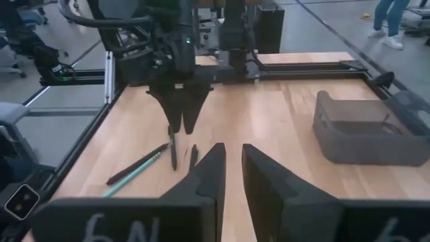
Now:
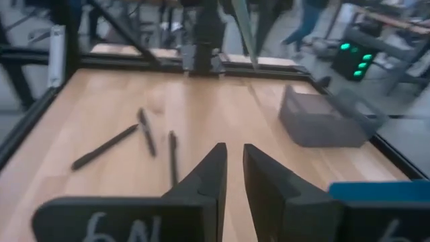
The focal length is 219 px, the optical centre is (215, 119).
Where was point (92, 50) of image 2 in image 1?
hidden
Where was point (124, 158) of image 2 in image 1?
[150, 171]
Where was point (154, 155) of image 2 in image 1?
[175, 170]
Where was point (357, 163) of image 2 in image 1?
[408, 185]
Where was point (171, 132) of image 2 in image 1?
[195, 146]
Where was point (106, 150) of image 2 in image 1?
[137, 162]
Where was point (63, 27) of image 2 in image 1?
[111, 52]
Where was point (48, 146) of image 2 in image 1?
[96, 158]
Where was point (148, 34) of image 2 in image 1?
[206, 32]
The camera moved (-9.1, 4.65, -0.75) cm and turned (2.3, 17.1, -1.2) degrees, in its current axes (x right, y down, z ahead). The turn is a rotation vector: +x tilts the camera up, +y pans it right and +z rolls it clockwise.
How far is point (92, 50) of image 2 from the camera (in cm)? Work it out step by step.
Match in image 1: hidden, so can't triangulate
Depth ~ 66.0 cm
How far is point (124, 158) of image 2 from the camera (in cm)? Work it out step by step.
Match in image 1: (150, 171)
Lens distortion: small
Corrected for the turn = (150, 171) rotated by (-2.3, -17.1, 1.2) degrees = (67, 187)
Parallax in x = 67 - 124 = -57 px
Pixels from centre = 67 - 215 = -148 px
Depth = (focal length * move right - pixels from centre * move ahead) / parallax = (219 * (-9.1) - (-148) * (-0.75)) / (-57) = (-1992.9 - 111) / (-57) = -2103.9 / (-57) = 36.9 cm
